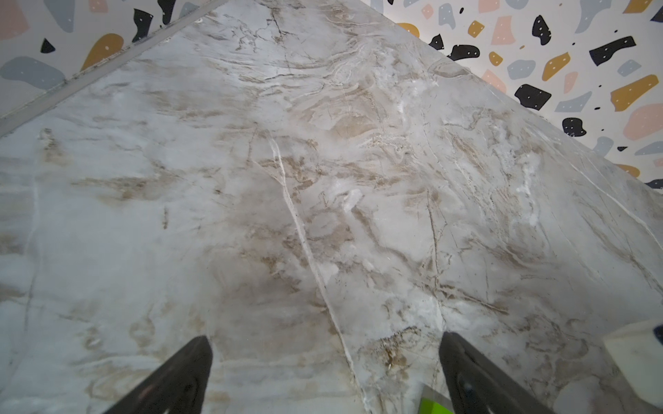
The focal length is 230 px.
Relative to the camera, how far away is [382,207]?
242 mm

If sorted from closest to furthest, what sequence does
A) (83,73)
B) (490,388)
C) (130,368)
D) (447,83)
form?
(490,388) → (130,368) → (83,73) → (447,83)

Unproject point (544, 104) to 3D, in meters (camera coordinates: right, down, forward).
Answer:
(0.405, -0.199, 0.437)

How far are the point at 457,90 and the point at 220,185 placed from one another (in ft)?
1.255

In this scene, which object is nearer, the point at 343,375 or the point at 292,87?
the point at 343,375

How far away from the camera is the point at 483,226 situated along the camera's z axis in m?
0.271

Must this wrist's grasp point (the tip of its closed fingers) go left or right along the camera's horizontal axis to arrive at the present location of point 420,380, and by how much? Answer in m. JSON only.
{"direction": "right", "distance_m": 0.074}

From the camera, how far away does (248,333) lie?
0.545ft

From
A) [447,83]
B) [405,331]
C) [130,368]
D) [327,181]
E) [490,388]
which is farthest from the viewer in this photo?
[447,83]

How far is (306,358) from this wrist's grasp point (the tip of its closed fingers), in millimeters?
89

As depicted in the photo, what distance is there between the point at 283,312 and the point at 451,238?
0.188 m

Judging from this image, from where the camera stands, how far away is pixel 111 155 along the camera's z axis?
0.616 ft

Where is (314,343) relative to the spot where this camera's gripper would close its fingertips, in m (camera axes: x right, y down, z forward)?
(-0.010, 0.037, 0.081)

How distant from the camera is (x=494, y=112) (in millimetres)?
380

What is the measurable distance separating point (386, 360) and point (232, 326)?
12.0cm

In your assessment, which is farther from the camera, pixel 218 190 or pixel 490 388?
pixel 218 190

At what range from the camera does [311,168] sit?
0.775ft

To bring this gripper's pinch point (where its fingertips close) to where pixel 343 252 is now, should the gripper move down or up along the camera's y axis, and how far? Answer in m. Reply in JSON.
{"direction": "up", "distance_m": 0.021}

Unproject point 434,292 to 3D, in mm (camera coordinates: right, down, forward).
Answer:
(100, 66, 220)

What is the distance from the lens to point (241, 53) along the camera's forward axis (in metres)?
0.272

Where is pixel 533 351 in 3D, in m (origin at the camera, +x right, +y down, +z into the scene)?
(0.198, 0.120, 0.224)

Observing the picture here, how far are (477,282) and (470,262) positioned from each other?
0.020 metres

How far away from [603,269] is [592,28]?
0.332 metres

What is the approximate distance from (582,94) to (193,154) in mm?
614

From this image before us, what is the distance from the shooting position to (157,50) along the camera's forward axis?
9.52 inches

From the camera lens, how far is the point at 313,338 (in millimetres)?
176

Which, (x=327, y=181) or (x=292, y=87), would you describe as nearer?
(x=327, y=181)
